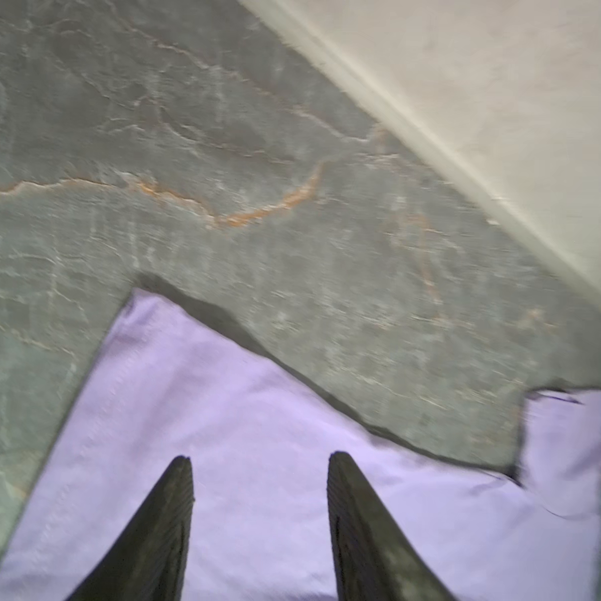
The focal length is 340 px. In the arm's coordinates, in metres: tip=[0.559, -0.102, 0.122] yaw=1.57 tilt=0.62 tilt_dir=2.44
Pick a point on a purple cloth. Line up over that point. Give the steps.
Purple cloth: at (180, 393)
Where the gripper would land: (181, 384)
Offset right in the image: about -0.001 m
Offset up in the image: about -0.005 m
Image right, in the arm's axes = (cos(yaw), sin(yaw)) = (cos(1.57), sin(1.57)) = (0.001, 1.000)
Image up, in the arm's axes = (-sin(yaw), cos(yaw)) = (-1.000, 0.001)
Move = offset right * image right + offset up * image up = -0.001 * (0.001, 1.000) + (-0.005) * (-1.000, 0.001) = (0.005, -0.001) m
New position = tip + move = (0.559, -0.102) + (0.005, -0.001) = (0.564, -0.103) m
Distance to move = sqrt(0.005^2 + (-0.001)^2) = 0.005 m
Already lined up (within 0.02 m)? 0.005 < 0.02, so yes
